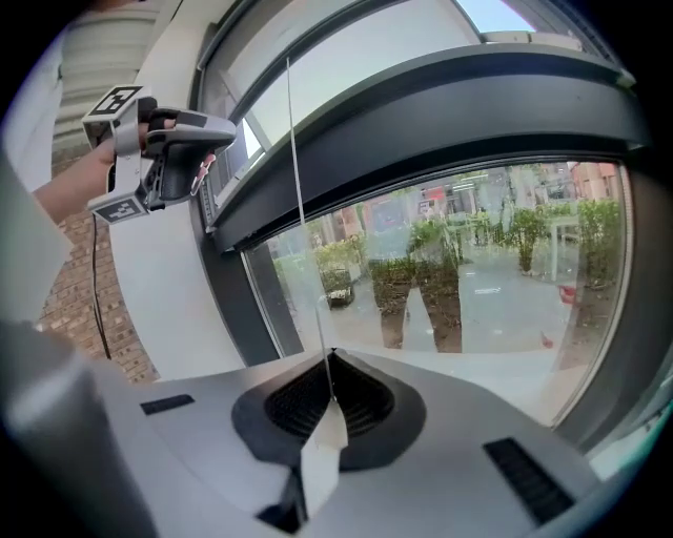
**Question:** Which one is closer to the lens, pixel (196, 289) or pixel (258, 207), in this image?
**Answer:** pixel (258, 207)

**Question:** Find the depth of pixel (303, 128).
**Answer:** 137 millimeters

**Question:** How far from the camera would you say pixel (208, 367) is?
**Answer:** 375 millimeters

